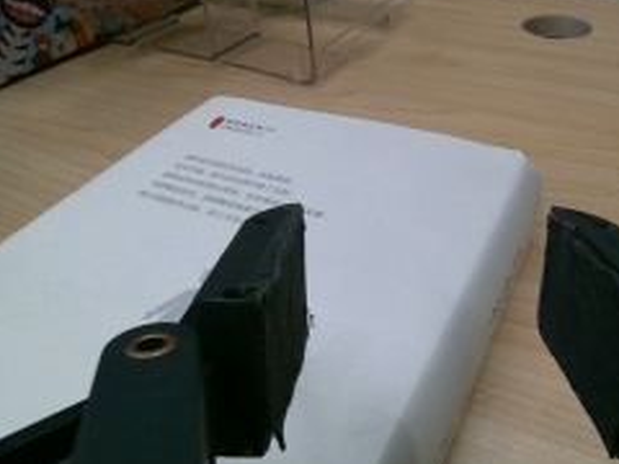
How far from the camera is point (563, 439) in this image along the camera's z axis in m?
0.155

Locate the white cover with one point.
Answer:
(220, 233)

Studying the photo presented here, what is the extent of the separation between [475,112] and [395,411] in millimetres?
220

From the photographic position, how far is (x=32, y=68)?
1.327 feet

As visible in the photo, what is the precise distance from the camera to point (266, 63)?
0.381 m

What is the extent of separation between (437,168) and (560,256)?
0.112 m

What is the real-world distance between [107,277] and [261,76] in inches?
8.99

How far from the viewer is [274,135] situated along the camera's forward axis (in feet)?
0.754

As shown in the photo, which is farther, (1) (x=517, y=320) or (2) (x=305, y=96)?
(2) (x=305, y=96)

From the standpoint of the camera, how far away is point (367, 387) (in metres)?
0.134

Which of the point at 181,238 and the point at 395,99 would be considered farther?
the point at 395,99

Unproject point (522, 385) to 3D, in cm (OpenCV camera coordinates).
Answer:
(6.8, 4.9, 17.1)

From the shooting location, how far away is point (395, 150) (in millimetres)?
211

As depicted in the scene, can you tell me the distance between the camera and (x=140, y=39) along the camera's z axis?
0.437 metres

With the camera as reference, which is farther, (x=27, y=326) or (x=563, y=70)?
(x=563, y=70)

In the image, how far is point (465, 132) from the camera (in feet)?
0.952

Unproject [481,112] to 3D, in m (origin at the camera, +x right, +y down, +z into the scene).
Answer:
(0.096, -0.067, 0.304)

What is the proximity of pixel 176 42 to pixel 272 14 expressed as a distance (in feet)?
0.272
